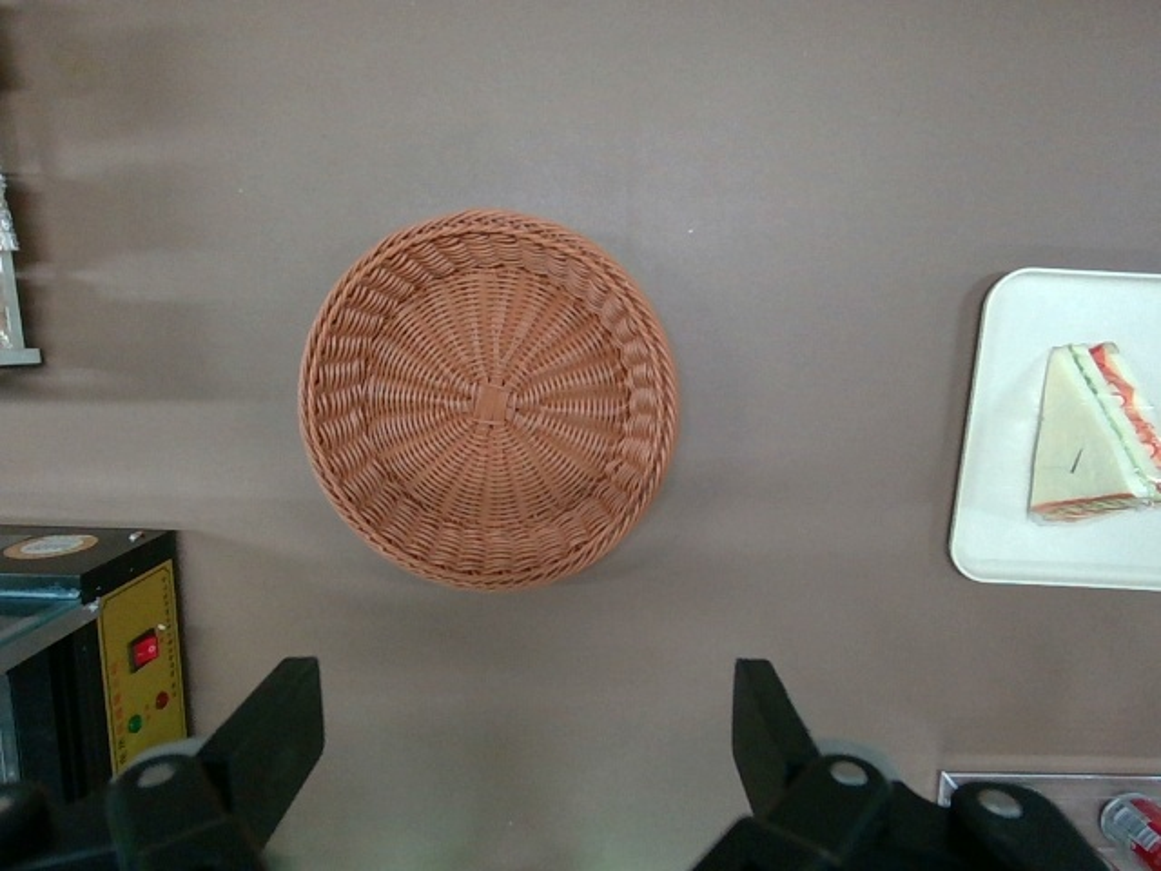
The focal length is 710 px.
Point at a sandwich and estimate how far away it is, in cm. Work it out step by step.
Pixel: (1089, 438)
Endpoints: (1094, 343), (1094, 514)
Size in the image = 514 - 343 = 171 px
True size: about 14.1 cm
Depth = focal length * true size / size in the image = 710 * 14.1 / 171 = 58.5 cm
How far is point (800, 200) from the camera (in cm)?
56.7
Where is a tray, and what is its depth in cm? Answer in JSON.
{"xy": [1016, 527], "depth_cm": 60.4}
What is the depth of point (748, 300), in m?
0.580
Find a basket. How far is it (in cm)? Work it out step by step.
Pixel: (487, 401)
Endpoints: (487, 211), (487, 588)
Size in the image = 588 - 211 = 377 px
True size: about 29.4 cm
Depth = focal length * true size / size in the image = 710 * 29.4 / 377 = 55.4 cm
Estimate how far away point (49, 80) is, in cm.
56.2
